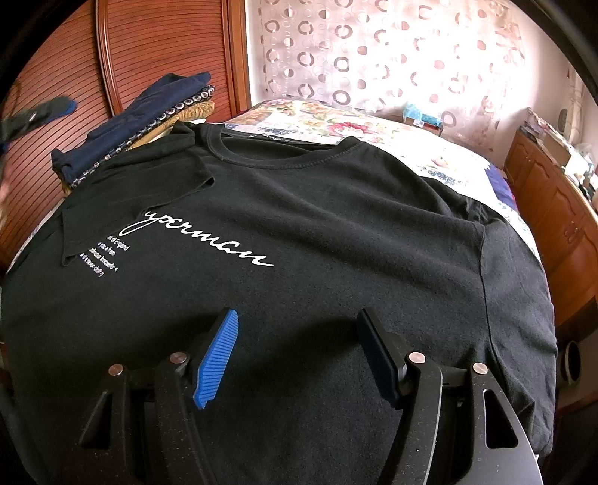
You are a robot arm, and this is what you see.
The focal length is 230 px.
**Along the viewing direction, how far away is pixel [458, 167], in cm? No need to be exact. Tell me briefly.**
83 centimeters.

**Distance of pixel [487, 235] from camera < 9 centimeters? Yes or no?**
No.

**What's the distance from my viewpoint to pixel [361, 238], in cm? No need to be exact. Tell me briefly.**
17 centimeters, roughly.

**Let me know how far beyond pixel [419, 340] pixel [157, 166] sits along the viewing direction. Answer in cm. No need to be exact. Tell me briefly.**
Looks like 13 centimeters.

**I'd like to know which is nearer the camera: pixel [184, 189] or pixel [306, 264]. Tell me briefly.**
It's pixel [306, 264].

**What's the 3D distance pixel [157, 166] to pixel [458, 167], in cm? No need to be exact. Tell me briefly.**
It comes to 112 centimeters.

